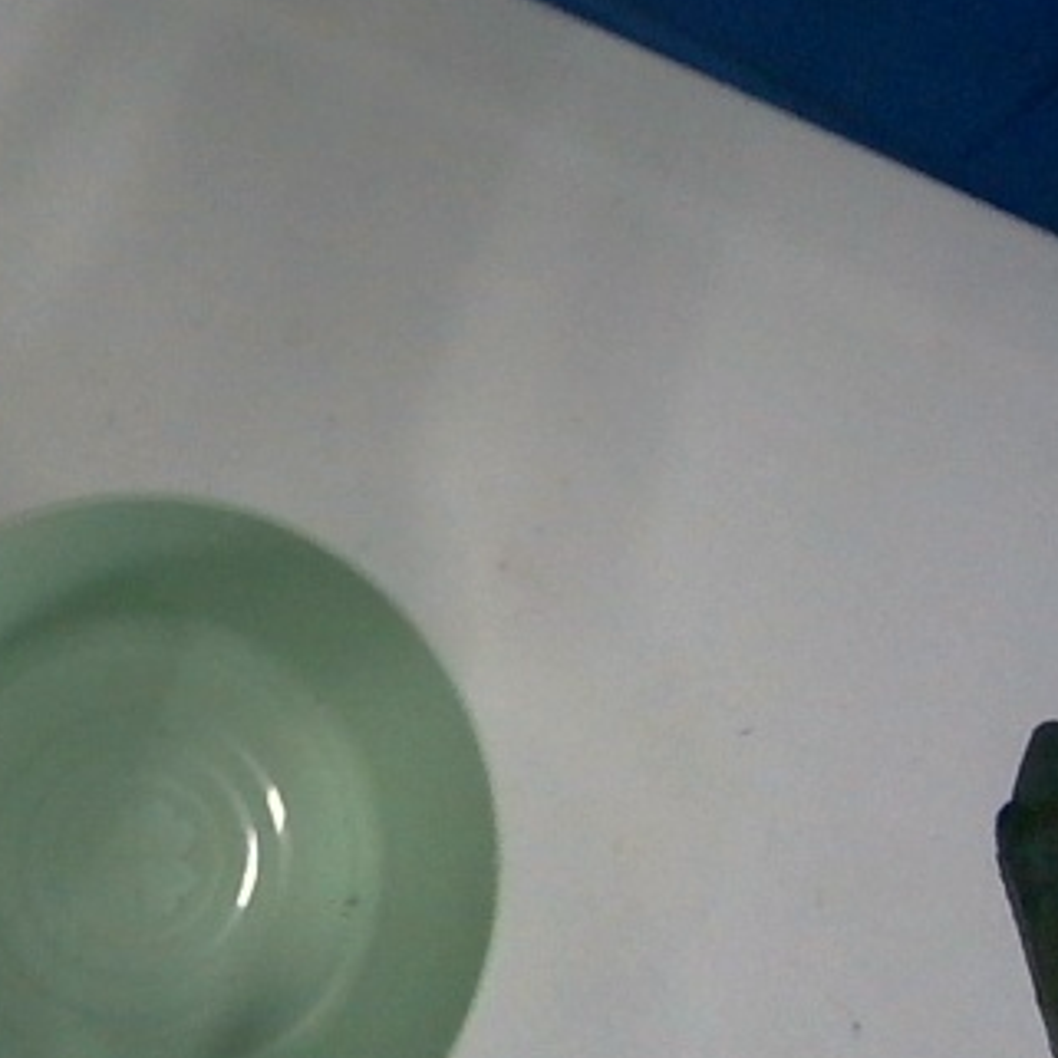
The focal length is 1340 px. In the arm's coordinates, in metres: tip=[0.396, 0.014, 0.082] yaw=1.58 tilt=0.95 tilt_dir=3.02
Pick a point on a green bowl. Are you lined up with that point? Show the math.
Green bowl: pixel (159, 835)
Where the gripper would land if it went straight down: (247, 920)
Offset right in the picture ≈ -0.017 m
Offset up in the picture ≈ 0.014 m
Picture right, in the arm's axes = (cos(yaw), sin(yaw)) = (cos(1.58), sin(1.58)) = (-0.009, 1.000)
Picture up, in the arm's axes = (-sin(yaw), cos(yaw)) = (-1.000, -0.009)
Move = offset right × picture right + offset up × picture up = -0.017 × (-0.009, 1.000) + 0.014 × (-1.000, -0.009) = (-0.014, -0.017) m
Goal = tip + move = (0.396, 0.014) + (-0.014, -0.017) = (0.382, -0.003) m
Distance to move = √((-0.014)² + (-0.017)²) = 0.022 m
Lined up (within 0.02 m)? 0.022 ≥ 0.02, so no
